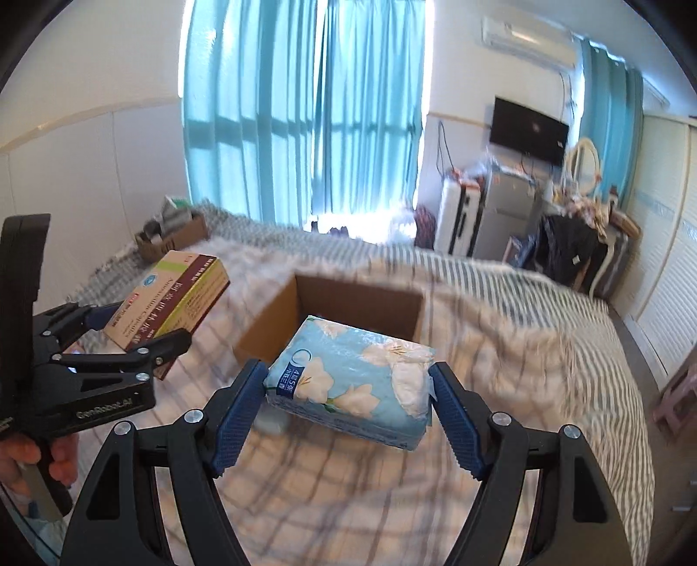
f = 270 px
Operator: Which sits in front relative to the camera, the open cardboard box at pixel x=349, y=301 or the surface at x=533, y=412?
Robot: surface at x=533, y=412
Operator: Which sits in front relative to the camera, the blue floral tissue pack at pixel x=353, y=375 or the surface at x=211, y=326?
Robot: blue floral tissue pack at pixel x=353, y=375
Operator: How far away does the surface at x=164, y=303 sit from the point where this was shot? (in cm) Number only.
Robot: 16.4
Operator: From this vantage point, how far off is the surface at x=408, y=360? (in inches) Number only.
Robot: 4.5
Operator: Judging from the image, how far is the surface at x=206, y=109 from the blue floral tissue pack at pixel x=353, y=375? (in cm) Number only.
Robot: 135.9
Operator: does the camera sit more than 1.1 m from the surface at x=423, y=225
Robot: Yes.
